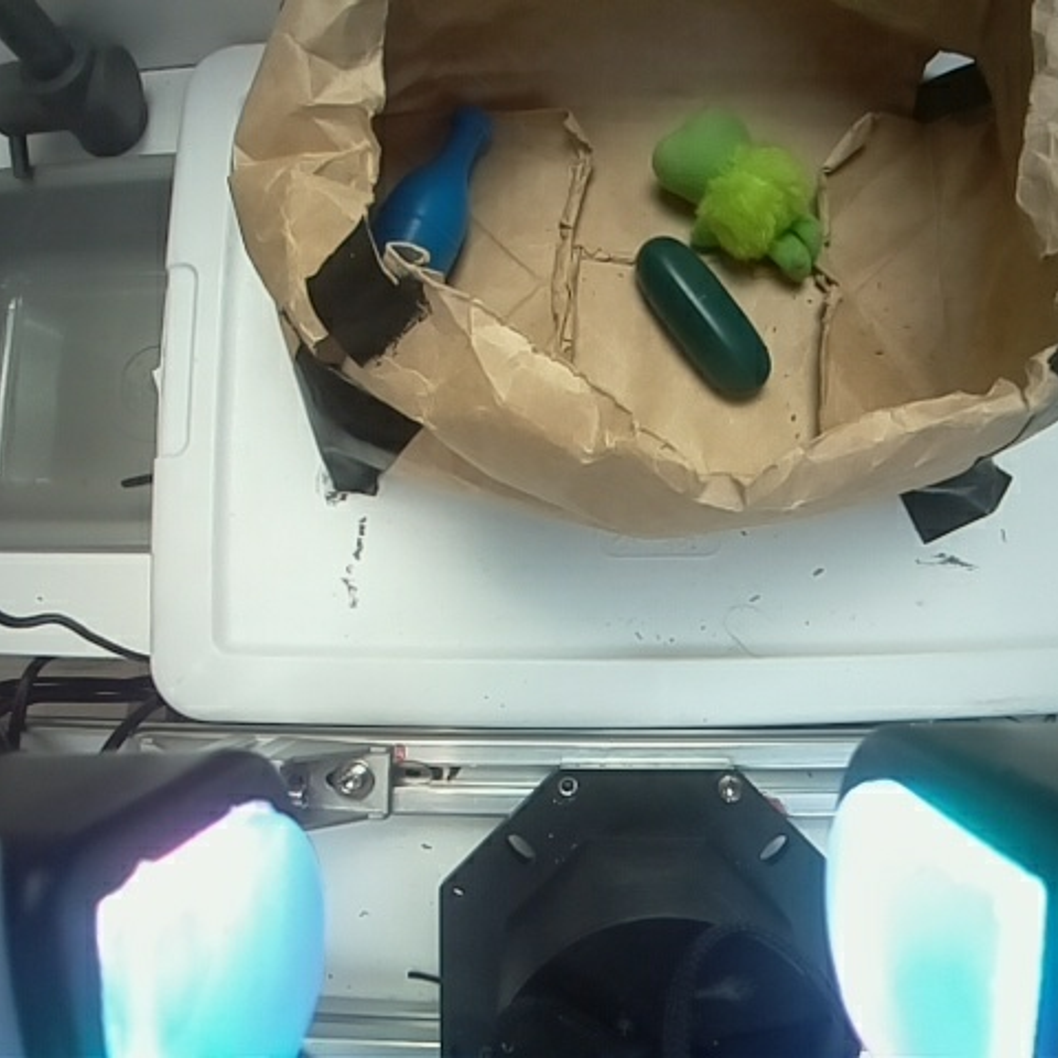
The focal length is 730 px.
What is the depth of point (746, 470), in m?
0.287
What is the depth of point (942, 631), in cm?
28.0
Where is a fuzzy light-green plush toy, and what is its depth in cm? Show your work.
Position in the image: (748, 188)
Edge pixels: (659, 142), (819, 253)
Size in pixels = √((819 - 659)² + (253 - 142)²) = 195 px
Real size ≈ 7.5 cm
Distance = focal length × real size / size in pixels = 730 × 7.5 / 195 = 28.1 cm
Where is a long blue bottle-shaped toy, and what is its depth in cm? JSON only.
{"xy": [426, 210], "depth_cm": 27.0}
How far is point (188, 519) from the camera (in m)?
0.293
